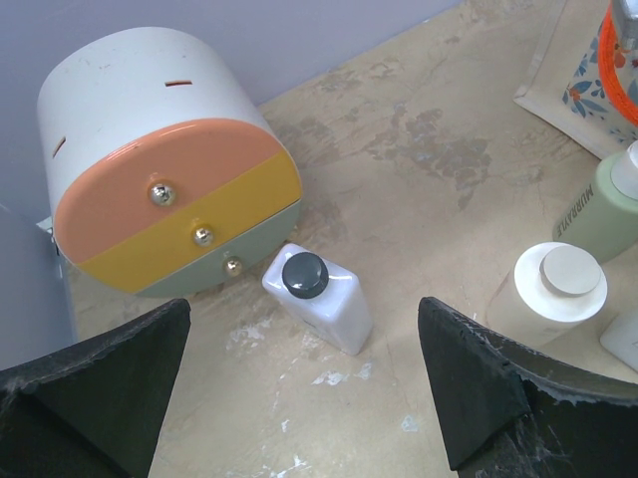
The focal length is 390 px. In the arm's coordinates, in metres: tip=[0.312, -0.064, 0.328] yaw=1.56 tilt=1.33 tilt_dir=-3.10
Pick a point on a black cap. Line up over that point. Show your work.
Black cap: at (304, 274)
Spot straight below the gripper: (371, 399)
Offset right in the picture ≈ -0.032 m
Offset up in the picture ≈ 0.072 m
Picture right, in the arm's axes = (cos(yaw), sin(yaw)) = (cos(1.56), sin(1.56)) = (0.011, 1.000)
Picture up, in the arm's axes = (-sin(yaw), cos(yaw)) = (-1.000, 0.011)
Move = offset right × picture right + offset up × picture up = -0.032 × (0.011, 1.000) + 0.072 × (-1.000, 0.011) = (-0.072, -0.031) m
New position = tip + move = (0.312, -0.064) + (-0.072, -0.031) = (0.240, -0.095) m
Length of the move = √((-0.072)² + (-0.031)²) = 0.078 m
Lined up before the move (within 0.02 m)? 0.078 ≥ 0.02, so no
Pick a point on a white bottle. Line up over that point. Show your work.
White bottle: at (554, 289)
Spot straight below the gripper: (371, 399)
Offset right in the picture ≈ 0.154 m
Offset up in the picture ≈ 0.058 m
Picture right, in the arm's axes = (cos(yaw), sin(yaw)) = (cos(1.56), sin(1.56)) = (0.011, 1.000)
Picture up, in the arm's axes = (-sin(yaw), cos(yaw)) = (-1.000, 0.011)
Move = offset right × picture right + offset up × picture up = 0.154 × (0.011, 1.000) + 0.058 × (-1.000, 0.011) = (-0.056, 0.155) m
New position = tip + move = (0.312, -0.064) + (-0.056, 0.155) = (0.256, 0.091) m
Length of the move = √((-0.056)² + 0.155²) = 0.165 m
Lined up before the move (within 0.02 m)? 0.165 ≥ 0.02, so no
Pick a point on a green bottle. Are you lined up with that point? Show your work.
Green bottle: at (599, 223)
Spot straight below the gripper: (371, 399)
Offset right in the picture ≈ 0.235 m
Offset up in the picture ≈ 0.143 m
Picture right, in the arm's axes = (cos(yaw), sin(yaw)) = (cos(1.56), sin(1.56)) = (0.011, 1.000)
Picture up, in the arm's axes = (-sin(yaw), cos(yaw)) = (-1.000, 0.011)
Move = offset right × picture right + offset up × picture up = 0.235 × (0.011, 1.000) + 0.143 × (-1.000, 0.011) = (-0.140, 0.237) m
New position = tip + move = (0.312, -0.064) + (-0.140, 0.237) = (0.172, 0.173) m
Length of the move = √((-0.140)² + 0.237²) = 0.275 m
Lined up (within 0.02 m)? 0.275 ≥ 0.02, so no
